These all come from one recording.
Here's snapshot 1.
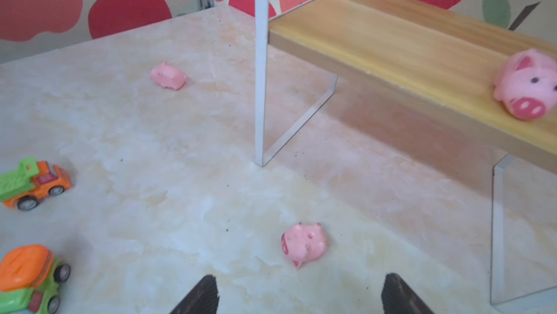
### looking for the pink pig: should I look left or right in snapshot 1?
right

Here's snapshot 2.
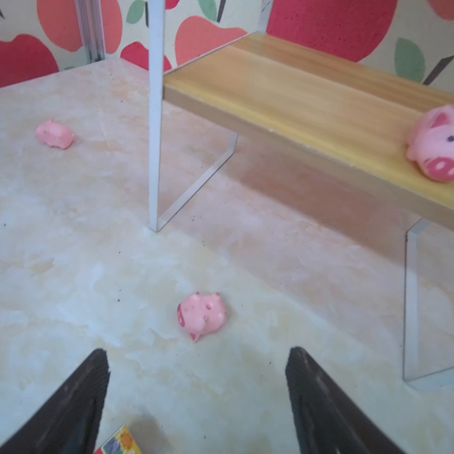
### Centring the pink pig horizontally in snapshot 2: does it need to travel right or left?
left

